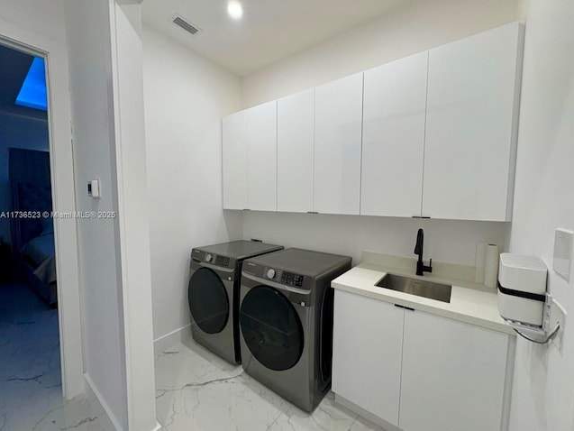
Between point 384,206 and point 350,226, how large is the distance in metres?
0.52

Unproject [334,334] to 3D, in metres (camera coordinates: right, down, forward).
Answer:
(0.31, 0.78, 1.54)

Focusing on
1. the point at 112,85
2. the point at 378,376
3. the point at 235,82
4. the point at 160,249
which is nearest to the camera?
the point at 112,85

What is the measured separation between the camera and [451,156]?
52.0 inches

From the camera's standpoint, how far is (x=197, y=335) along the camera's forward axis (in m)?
2.25

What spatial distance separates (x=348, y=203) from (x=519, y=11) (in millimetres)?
1404

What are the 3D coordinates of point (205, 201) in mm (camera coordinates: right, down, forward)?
(-840, -145, 2431)

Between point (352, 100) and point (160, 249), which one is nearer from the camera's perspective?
point (352, 100)

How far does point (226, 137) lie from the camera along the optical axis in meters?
2.45

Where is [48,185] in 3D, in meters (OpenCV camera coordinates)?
(-1.64, -0.21, 1.62)

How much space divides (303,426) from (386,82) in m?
2.24

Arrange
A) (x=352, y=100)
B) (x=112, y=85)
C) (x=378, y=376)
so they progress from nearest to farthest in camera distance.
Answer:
(x=112, y=85)
(x=378, y=376)
(x=352, y=100)

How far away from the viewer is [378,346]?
1.37 meters

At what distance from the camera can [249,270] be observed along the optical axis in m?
1.75

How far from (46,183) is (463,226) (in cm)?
289

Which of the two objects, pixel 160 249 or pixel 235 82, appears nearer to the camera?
pixel 160 249

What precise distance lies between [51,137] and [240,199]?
1409mm

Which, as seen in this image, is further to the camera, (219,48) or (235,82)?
(235,82)

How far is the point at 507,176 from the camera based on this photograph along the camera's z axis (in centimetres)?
119

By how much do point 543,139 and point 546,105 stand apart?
12cm

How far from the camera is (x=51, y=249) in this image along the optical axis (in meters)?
2.08

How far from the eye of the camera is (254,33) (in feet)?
6.50

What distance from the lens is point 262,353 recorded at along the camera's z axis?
1.72 metres
